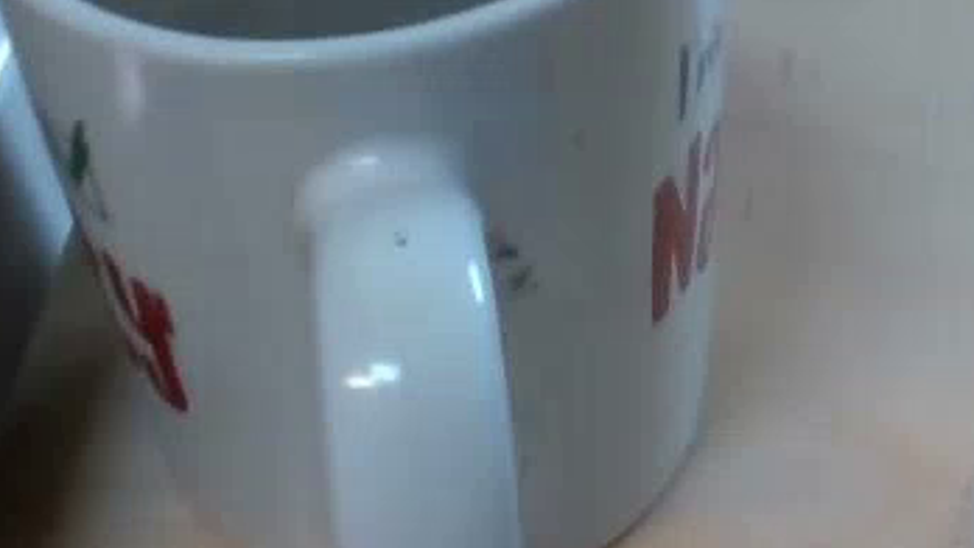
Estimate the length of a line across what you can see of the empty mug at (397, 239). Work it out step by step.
True size: about 7.4 cm
Edges: (82, 239), (709, 239)
Size in the image = 709 - 82 = 627 px
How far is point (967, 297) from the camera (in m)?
0.254
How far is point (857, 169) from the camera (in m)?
0.274
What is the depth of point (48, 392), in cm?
25.9
